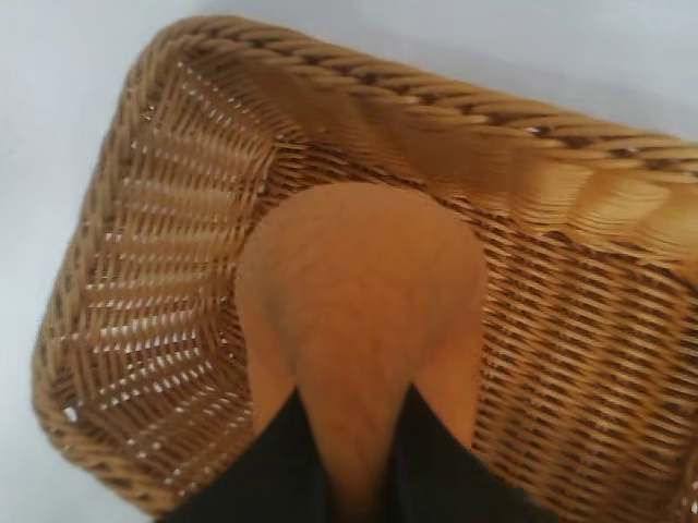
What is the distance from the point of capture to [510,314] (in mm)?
260

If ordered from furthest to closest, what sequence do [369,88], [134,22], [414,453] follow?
[134,22]
[369,88]
[414,453]

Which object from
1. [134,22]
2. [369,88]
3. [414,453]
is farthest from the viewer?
[134,22]

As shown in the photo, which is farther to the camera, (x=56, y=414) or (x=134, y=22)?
(x=134, y=22)

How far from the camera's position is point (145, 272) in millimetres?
275

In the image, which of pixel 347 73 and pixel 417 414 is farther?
pixel 347 73

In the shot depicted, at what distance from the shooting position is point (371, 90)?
214 millimetres

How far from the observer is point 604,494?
0.242m

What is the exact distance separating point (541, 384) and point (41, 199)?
33.3cm

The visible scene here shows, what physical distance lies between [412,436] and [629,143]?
14.9 cm

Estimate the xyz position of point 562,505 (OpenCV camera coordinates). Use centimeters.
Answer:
(9.3, 10.8, 24.9)

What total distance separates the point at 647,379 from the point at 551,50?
0.511 ft

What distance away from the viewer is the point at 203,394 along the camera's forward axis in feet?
0.924

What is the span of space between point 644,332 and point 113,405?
0.239m

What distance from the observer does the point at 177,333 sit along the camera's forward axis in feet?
0.976

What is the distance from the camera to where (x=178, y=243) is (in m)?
0.284

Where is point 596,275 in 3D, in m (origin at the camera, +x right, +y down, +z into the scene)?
(0.109, 0.006, 0.248)

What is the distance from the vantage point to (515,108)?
0.200 metres

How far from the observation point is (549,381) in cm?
25.3

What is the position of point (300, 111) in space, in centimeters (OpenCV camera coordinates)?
(-2.3, -6.9, 25.8)

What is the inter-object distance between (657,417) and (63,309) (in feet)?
0.868

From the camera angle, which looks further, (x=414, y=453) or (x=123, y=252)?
(x=123, y=252)

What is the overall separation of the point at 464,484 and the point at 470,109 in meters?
0.160
